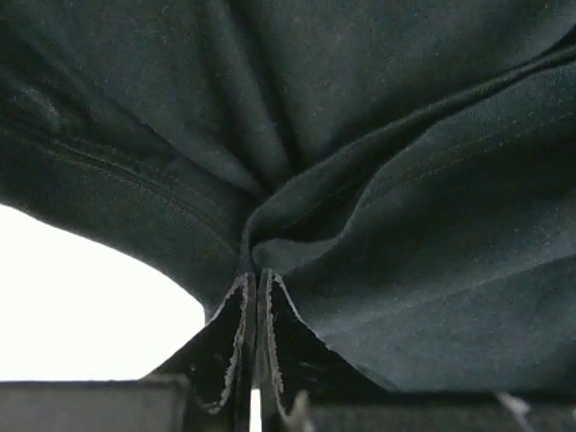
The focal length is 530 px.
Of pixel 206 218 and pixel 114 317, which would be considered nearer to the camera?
pixel 206 218

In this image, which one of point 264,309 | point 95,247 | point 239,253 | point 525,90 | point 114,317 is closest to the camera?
point 264,309

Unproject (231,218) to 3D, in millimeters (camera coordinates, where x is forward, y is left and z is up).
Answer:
(160, 17, -1)

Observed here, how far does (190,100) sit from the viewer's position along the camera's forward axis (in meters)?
0.146

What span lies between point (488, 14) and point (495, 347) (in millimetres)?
111

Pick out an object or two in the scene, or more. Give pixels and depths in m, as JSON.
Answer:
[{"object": "black t-shirt", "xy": [392, 94], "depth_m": 0.146}]

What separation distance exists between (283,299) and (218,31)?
2.78 inches

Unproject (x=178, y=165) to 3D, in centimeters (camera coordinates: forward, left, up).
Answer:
(15.6, 3.3, 1.5)

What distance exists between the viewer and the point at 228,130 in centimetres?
15.1

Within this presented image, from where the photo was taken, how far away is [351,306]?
0.543ft

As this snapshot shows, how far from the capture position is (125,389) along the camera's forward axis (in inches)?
1.32

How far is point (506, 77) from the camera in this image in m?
0.138

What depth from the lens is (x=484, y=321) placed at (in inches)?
7.16

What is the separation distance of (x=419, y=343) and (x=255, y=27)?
0.406 ft

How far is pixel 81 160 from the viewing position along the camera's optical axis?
14.9cm

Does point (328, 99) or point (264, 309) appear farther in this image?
point (328, 99)

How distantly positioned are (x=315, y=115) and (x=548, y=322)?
10.4 cm

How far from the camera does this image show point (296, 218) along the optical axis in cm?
16.3
